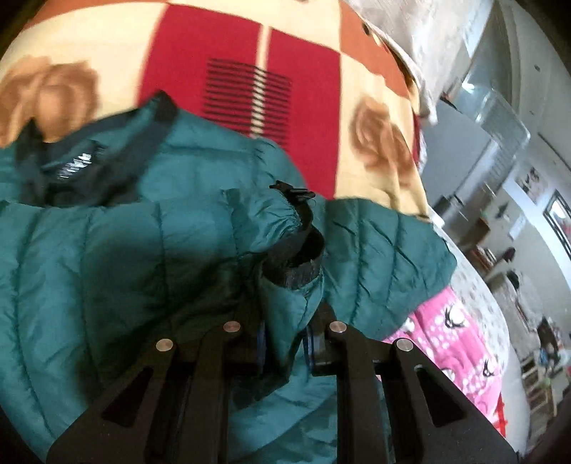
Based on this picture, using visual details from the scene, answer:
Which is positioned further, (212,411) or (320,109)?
(320,109)

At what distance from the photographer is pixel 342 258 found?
0.681 ft

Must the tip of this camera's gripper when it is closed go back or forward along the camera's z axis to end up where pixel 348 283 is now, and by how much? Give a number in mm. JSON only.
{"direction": "forward", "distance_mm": 69}

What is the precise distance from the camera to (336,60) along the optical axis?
0.25m

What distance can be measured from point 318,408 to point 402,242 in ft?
0.61

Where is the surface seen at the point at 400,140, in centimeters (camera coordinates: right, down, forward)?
(22.5, -17.8, 35.1)

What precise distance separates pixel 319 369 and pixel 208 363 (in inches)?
1.47

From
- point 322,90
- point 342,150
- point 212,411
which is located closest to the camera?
point 212,411

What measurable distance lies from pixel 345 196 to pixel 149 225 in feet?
0.93

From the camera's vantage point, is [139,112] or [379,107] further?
[379,107]

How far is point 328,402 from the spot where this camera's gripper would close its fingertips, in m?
0.12

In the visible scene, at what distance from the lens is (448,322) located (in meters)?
0.29

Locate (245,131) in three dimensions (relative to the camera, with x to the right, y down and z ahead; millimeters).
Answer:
(-40, -111, 219)

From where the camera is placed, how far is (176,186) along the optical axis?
0.15 m

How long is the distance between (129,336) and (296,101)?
29.0cm

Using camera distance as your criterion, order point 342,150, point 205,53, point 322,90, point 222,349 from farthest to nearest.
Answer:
point 342,150, point 322,90, point 205,53, point 222,349

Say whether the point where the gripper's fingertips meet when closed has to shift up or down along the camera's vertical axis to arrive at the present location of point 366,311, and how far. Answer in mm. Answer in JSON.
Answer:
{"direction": "down", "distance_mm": 42}

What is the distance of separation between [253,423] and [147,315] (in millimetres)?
101

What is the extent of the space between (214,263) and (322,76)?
28.4 cm

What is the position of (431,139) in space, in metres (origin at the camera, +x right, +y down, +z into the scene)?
(0.710, -0.450, 0.807)

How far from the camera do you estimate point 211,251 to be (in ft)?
0.40

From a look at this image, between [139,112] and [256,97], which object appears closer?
[139,112]

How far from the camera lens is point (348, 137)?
11.88 inches

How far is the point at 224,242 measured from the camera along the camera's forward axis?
0.12 m

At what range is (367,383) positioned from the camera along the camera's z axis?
0.05 metres

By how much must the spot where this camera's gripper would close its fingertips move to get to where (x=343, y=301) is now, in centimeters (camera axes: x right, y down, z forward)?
(5.8, 2.9, 6.7)

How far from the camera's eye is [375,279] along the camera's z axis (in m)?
0.20
